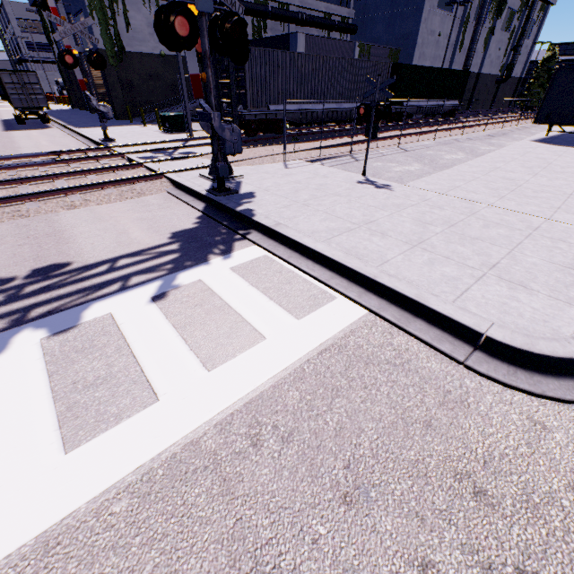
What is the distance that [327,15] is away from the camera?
34.3m

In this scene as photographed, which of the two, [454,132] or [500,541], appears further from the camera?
[454,132]

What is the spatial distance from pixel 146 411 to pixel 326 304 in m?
2.68

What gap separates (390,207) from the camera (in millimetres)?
7242

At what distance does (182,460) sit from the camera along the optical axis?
251cm

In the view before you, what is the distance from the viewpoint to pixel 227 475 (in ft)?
7.93

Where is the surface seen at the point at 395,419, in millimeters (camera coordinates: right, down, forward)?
(1073, 1313, 2850)

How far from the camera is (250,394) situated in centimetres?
306

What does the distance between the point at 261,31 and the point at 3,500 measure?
40027 mm

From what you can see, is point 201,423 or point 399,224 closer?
point 201,423

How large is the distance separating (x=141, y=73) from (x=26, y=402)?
105 feet

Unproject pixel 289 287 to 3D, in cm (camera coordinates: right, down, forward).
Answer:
(4, 1, 473)

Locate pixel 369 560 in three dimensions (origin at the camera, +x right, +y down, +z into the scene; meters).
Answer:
(0.57, 1.90, 1.99)

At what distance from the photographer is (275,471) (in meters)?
2.45

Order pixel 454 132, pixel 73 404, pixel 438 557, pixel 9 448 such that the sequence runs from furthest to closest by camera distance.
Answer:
1. pixel 454 132
2. pixel 73 404
3. pixel 9 448
4. pixel 438 557

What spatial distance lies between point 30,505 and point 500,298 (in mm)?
5596

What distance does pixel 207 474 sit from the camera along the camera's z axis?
2.42m

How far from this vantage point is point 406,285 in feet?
14.1

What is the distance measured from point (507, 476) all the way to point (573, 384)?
1540 mm

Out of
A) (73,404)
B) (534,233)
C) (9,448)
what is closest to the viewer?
(9,448)

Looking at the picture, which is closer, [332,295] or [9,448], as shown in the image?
[9,448]

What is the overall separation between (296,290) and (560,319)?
3.54 metres

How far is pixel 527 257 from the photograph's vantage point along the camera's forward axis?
5117mm
